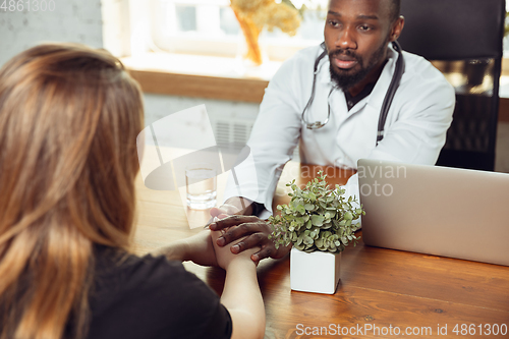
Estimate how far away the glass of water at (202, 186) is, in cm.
130.4
